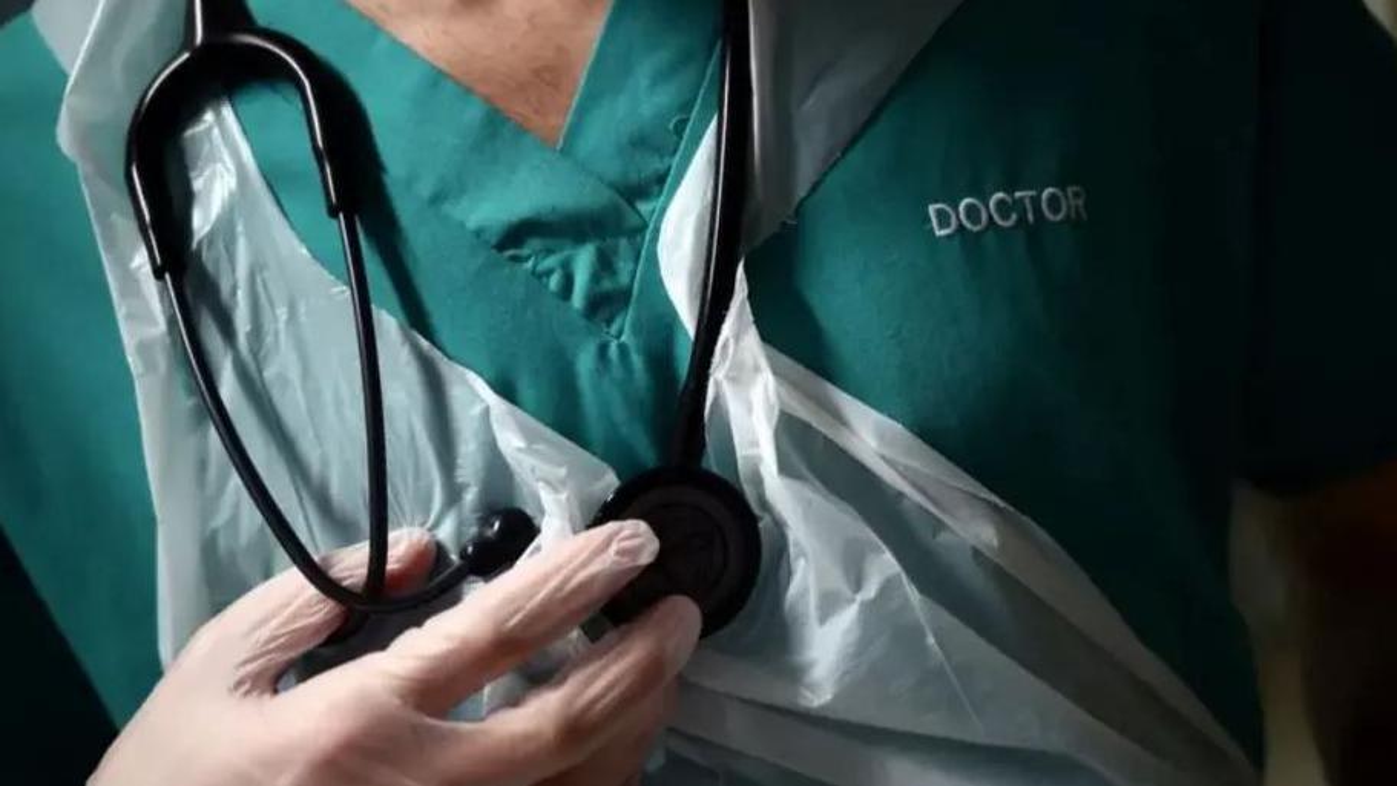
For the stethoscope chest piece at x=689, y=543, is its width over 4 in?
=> no
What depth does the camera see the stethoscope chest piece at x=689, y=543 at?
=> Maybe 0.724 m.
